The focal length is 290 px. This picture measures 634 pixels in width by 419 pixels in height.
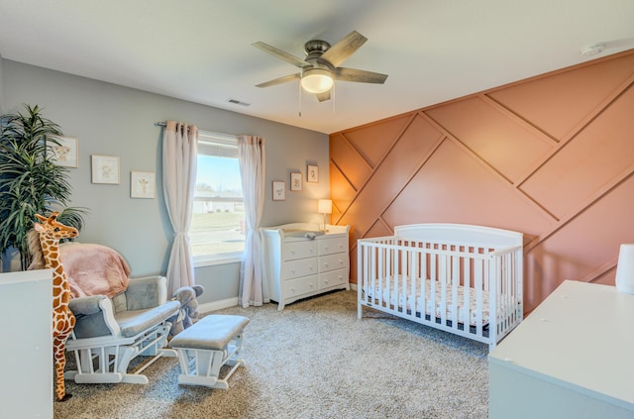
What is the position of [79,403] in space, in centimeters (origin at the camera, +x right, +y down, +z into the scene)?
(-152, 124, 184)

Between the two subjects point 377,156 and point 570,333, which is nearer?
point 570,333

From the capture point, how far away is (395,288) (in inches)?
116

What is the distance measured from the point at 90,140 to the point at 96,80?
57 centimetres

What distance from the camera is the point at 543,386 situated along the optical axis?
773 mm

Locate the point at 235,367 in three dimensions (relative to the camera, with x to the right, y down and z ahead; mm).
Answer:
(-626, 1215, 2197)

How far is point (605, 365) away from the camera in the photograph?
83 cm

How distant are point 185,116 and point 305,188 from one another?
1.92 metres

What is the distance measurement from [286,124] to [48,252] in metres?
3.08

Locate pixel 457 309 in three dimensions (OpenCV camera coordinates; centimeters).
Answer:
(121, 87, 248)

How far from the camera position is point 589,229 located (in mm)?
2420

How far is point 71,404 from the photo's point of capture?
5.99 ft

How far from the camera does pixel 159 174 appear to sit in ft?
10.2

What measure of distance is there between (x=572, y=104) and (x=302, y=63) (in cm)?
238

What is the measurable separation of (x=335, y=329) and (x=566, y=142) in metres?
2.74

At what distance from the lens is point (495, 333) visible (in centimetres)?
226

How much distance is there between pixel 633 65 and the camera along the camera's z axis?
223cm

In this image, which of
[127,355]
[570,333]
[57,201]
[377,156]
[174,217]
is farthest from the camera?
[377,156]

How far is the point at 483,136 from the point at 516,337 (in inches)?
102

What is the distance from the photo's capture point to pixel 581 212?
246 centimetres

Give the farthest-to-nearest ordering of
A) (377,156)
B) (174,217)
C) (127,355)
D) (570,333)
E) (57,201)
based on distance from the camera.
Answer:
(377,156) > (174,217) > (57,201) > (127,355) > (570,333)

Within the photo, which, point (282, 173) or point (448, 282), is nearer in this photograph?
point (448, 282)
